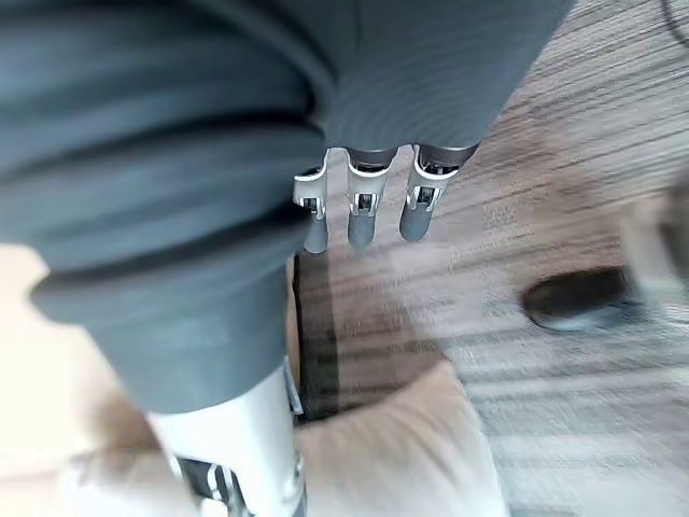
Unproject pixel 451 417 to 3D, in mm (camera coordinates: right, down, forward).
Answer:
(134, 169, 376)

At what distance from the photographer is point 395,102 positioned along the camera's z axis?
0.239ft

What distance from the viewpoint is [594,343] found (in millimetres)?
380

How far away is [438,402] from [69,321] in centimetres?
41.0

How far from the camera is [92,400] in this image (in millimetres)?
250

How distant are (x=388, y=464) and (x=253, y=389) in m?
0.283

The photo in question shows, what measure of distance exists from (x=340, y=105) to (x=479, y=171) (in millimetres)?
458

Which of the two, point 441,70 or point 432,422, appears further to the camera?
point 432,422

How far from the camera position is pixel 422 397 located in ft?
1.296

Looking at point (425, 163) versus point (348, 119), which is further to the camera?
point (425, 163)

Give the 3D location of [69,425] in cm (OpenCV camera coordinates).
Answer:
(-19.7, 11.5, 23.9)

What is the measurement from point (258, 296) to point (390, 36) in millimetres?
52

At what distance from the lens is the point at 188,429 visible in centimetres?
6.3

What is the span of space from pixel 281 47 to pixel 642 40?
1.857 feet

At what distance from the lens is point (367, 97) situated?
7.0cm

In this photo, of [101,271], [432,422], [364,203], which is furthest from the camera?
[432,422]

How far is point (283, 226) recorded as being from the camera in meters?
0.061

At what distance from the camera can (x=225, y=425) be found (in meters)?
0.064

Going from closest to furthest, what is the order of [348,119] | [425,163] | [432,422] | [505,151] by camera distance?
[348,119]
[425,163]
[432,422]
[505,151]

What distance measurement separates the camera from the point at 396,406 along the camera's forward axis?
374mm

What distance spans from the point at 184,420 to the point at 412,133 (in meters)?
0.084

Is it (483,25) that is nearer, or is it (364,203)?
(483,25)

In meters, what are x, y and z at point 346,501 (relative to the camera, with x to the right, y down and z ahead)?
(0.008, 0.180, 0.255)
